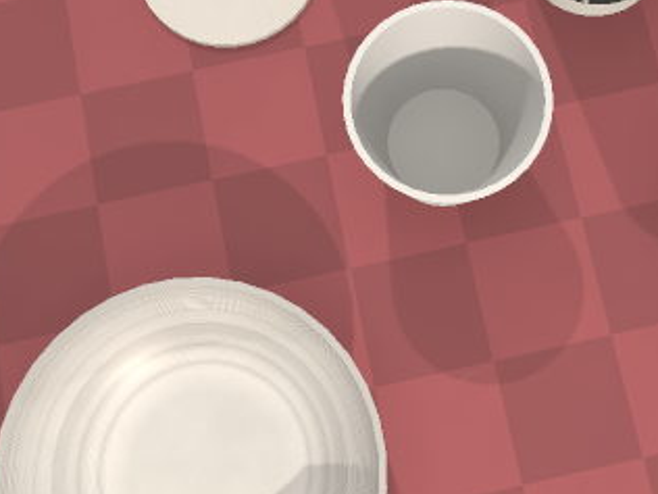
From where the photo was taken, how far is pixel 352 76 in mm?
406

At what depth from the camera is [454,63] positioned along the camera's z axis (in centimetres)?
45.2

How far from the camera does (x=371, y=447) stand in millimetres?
432

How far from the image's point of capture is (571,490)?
454 mm

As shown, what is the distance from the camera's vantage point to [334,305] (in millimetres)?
473

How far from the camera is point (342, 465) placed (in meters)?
0.448

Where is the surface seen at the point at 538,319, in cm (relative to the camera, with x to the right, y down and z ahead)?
(9.3, 3.2, 46.4)

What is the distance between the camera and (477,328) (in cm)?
46.6

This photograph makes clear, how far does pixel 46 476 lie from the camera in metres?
0.455

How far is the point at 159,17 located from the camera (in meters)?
0.494
